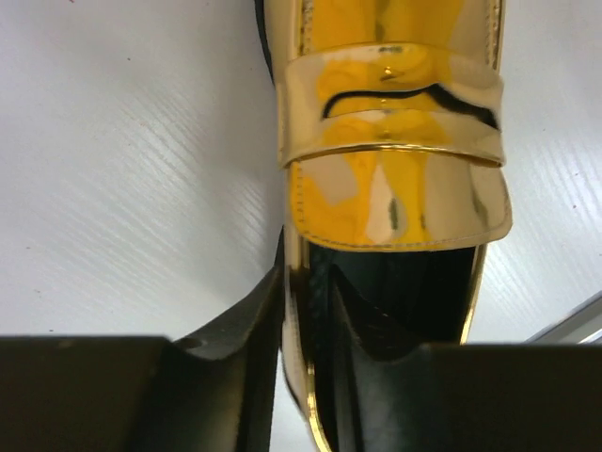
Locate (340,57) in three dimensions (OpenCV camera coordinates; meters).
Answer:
(0.011, -0.052, 0.112)

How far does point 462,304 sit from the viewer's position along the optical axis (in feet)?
0.466

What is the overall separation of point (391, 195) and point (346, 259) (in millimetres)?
53

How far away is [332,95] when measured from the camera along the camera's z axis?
0.368 ft

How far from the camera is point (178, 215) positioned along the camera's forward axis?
0.633ft

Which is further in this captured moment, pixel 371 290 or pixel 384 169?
pixel 371 290

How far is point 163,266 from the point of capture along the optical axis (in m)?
0.205

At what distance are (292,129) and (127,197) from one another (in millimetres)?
108

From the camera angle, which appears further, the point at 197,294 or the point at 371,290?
the point at 197,294

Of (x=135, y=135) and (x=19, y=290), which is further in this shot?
(x=19, y=290)

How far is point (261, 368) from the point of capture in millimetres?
94

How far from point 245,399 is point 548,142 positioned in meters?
0.225

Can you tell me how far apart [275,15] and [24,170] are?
0.136 metres

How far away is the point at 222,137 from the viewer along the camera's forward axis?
0.179m

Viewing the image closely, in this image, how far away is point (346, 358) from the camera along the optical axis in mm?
87

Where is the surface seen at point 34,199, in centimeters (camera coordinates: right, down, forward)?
(-13.2, -1.4, 17.7)

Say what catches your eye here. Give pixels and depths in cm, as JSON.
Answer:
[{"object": "shoe", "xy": [395, 140], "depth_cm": 10.5}]

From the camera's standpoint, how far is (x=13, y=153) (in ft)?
0.545
